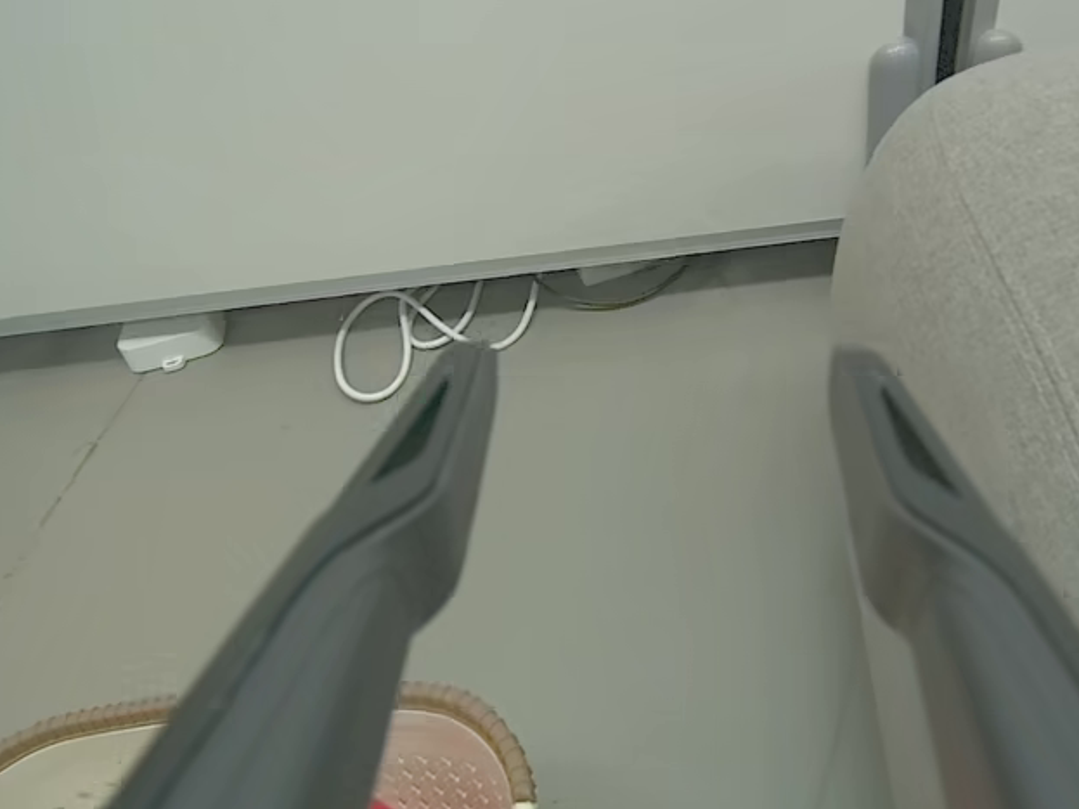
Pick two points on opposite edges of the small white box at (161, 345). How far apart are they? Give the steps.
Real size ≈ 9.7 cm
Edge pixels: (121, 351), (222, 338)
Apparent size = √((222 − 121)² + (351 − 338)²) = 102 px
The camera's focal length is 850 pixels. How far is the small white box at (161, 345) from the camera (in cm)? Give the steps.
Depth = focal length × real size / apparent size = 850 × 9.7 / 102 = 80.8 cm
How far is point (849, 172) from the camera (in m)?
0.740
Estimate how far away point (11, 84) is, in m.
0.649
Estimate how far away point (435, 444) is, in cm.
8.7
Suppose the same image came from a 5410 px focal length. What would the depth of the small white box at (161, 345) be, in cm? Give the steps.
Depth = focal length × real size / apparent size = 5410 × 9.7 / 102 = 514.5 cm
